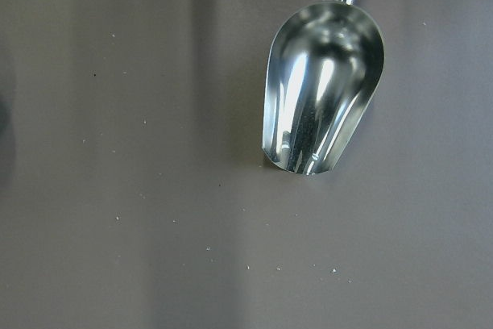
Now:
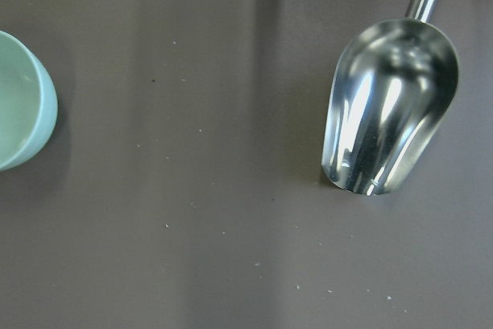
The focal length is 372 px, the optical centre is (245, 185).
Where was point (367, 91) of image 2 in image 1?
[302, 73]
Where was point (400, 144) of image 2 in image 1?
[335, 123]
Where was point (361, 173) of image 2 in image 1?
[301, 154]
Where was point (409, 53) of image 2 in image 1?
[339, 35]
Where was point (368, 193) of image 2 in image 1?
[307, 173]
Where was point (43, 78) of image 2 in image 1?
out of view
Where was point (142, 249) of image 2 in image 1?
[95, 242]
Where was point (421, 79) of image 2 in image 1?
[352, 59]
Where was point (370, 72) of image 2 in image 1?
[303, 54]
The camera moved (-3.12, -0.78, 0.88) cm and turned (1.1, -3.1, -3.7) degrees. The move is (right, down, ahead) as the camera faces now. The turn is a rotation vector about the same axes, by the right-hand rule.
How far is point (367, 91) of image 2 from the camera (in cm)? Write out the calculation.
Same point in image 1: (302, 73)
Lens distortion: small
Without the rotation = (302, 73) rotated by (-1.1, 3.1, 3.7) degrees = (329, 84)
Parallax in x = 329 - 367 = -38 px
Pixels from centre = 329 - 245 = 84 px
Depth = (focal length * move right - pixels from centre * move ahead) / parallax = (372 * (-3.12) - 84 * 0.88) / (-38) = (-1160.64 - 73.92) / (-38) = -1234.56 / (-38) = 32.5 cm
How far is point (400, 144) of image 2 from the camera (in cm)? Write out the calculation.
Same point in image 1: (335, 123)
Lens distortion: small
Without the rotation = (335, 123) rotated by (-1.1, 3.1, 3.7) degrees = (360, 136)
Parallax in x = 360 - 400 = -40 px
Pixels from centre = 360 - 245 = 115 px
Depth = (focal length * move right - pixels from centre * move ahead) / parallax = (372 * (-3.12) - 115 * 0.88) / (-40) = (-1160.64 - 101.2) / (-40) = -1261.84 / (-40) = 31.5 cm
